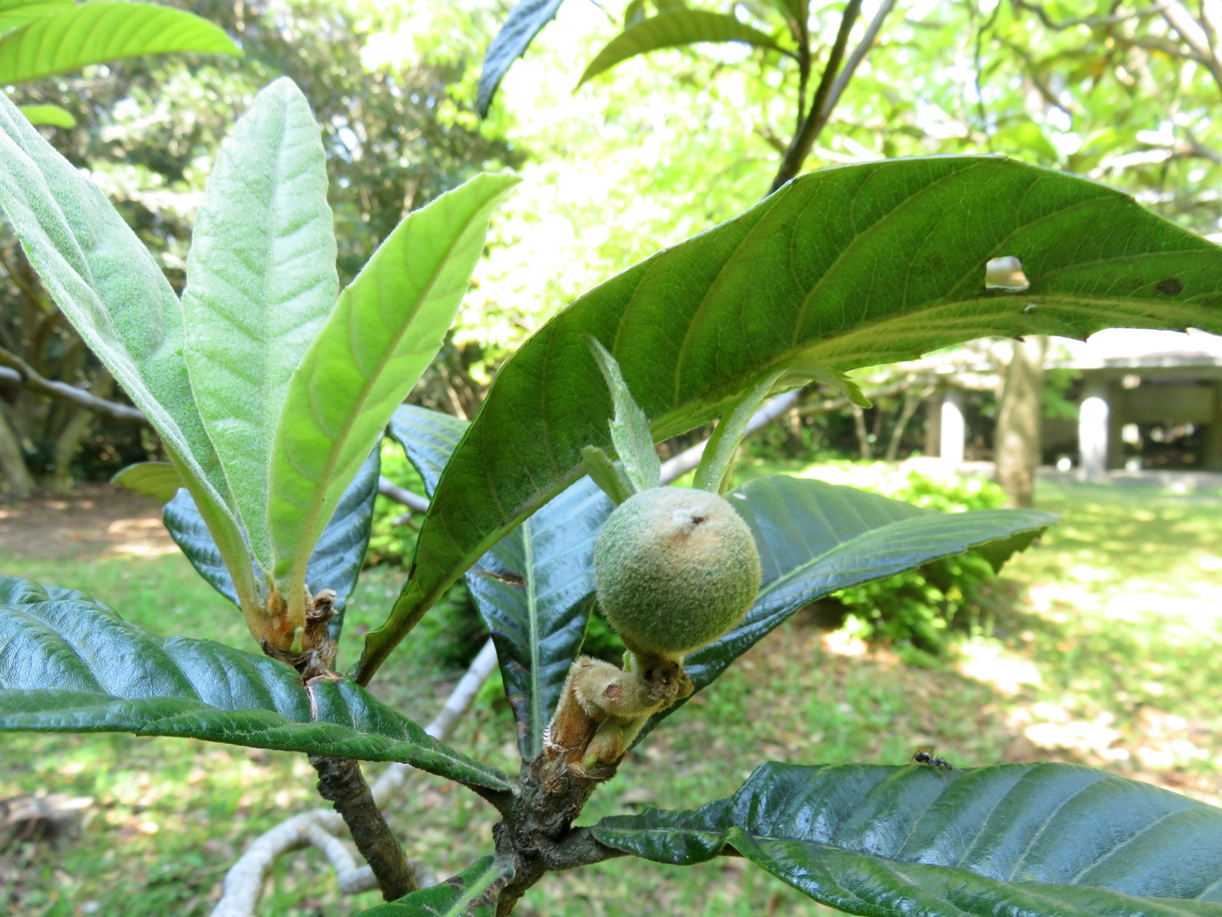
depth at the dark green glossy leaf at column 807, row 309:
5.7 in
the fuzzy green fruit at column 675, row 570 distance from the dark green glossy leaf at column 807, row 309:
2.1 in
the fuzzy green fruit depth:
4.6 in
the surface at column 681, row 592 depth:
4.6 in
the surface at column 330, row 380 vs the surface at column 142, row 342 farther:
the surface at column 142, row 342
